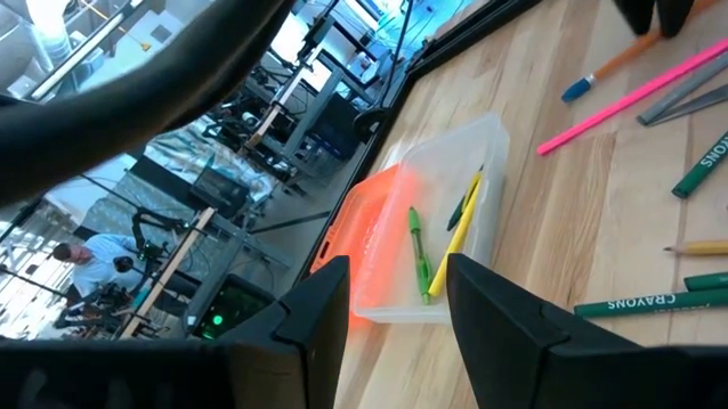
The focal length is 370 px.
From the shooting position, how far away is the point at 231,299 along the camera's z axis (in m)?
2.667

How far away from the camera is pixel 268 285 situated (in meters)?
3.173

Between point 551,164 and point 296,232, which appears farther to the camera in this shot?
point 296,232

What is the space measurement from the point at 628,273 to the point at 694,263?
0.031 metres

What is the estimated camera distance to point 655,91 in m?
0.275

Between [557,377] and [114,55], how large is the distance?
186.18 inches

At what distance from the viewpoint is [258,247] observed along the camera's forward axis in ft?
10.716

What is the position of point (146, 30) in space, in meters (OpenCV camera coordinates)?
(-2.262, -1.815, 3.841)

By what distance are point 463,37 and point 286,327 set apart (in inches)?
25.90

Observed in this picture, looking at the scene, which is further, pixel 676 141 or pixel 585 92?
pixel 585 92

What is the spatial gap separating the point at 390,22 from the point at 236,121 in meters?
2.182

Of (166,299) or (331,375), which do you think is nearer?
(331,375)

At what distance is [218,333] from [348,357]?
2.527 metres

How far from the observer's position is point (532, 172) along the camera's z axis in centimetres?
32.8

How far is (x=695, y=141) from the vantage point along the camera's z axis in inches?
9.05

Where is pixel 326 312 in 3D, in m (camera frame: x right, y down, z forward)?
(-0.007, 0.021, 0.072)

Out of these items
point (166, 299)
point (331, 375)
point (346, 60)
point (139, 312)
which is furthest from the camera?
point (346, 60)

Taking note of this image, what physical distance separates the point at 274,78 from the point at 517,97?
11.749 ft

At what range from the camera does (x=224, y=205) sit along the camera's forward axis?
3.650 m

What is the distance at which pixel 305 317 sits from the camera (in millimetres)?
68

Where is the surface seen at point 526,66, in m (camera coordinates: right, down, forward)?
(0.195, -0.166, 0.442)

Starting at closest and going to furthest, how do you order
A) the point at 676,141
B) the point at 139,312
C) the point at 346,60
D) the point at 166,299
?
1. the point at 676,141
2. the point at 139,312
3. the point at 166,299
4. the point at 346,60

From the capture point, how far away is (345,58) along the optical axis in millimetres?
4146
